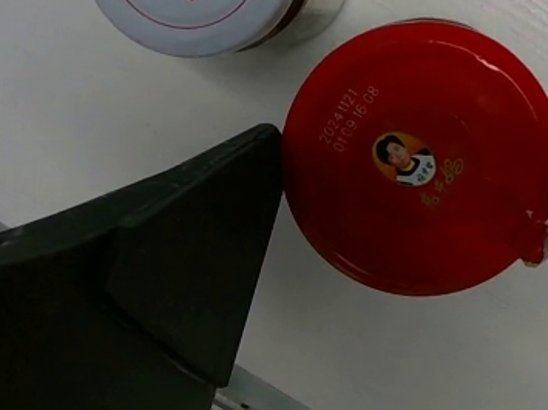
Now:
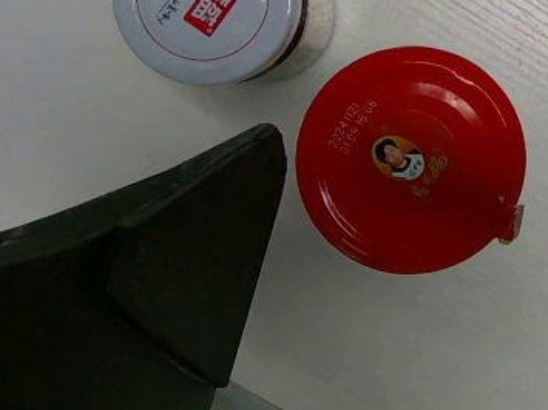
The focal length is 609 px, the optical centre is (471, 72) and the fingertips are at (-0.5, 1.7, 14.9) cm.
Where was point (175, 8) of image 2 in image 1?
out of view
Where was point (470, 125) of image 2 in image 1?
[492, 120]
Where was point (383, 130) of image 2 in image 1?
[386, 124]
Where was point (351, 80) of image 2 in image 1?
[348, 62]
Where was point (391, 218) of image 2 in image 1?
[393, 231]
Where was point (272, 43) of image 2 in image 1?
[266, 10]
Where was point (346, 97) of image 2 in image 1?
[342, 83]
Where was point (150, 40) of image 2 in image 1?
[125, 4]
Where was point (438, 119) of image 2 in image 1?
[453, 113]
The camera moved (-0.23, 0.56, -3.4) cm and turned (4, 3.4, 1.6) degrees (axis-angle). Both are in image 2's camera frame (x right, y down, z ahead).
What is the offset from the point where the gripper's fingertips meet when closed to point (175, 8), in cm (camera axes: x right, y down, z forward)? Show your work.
Same point in image 1: out of view, so can't triangulate
Depth by eye ≈ 20.1 cm
Right of the camera = (x − centre x) × depth ÷ focal length = (175 − 471) × 20.1 ÷ 609 = -9.8 cm
Down from the camera = (y − centre y) × depth ÷ focal length = (8 − 72) × 20.1 ÷ 609 = -2.1 cm
Offset = (right, down, depth) − fingertips = (-9.8, -2.1, 20.1) − (-0.5, 1.7, 14.9) = (-9.3, -3.8, 5.2) cm
Is that point where the fingertips would close? no
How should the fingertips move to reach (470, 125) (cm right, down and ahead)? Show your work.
Same point in image 1: (492, 120)
Lens distortion: small
Corrected for the turn = (492, 120) rotated by (-4, -3.4, -1.6) degrees = (458, 163)
Parallax in y = 163 − 125 = 38 px
Pixels from centre = 163 − 72 = 91 px
Depth = (focal length × move down − pixels from centre × move ahead) ÷ parallax = (609 × 0.56 − 91 × (-3.4)) ÷ 38 = (341.04 − (-309.4)) ÷ 38 = 650.44 ÷ 38 = 17.1 cm
Right of the camera = (x − centre x) × depth ÷ focal length = (470 − 471) × 17.1 ÷ 609 = 0.0 cm
Down from the camera = (y − centre y) × depth ÷ focal length = (125 − 72) × 17.1 ÷ 609 = 1.5 cm
Offset = (right, down, depth) − fingertips = (0.0, 1.5, 17.1) − (-0.5, 1.7, 14.9) = (0.5, -0.2, 2.2) cm
Is that point where the fingertips would close? maybe
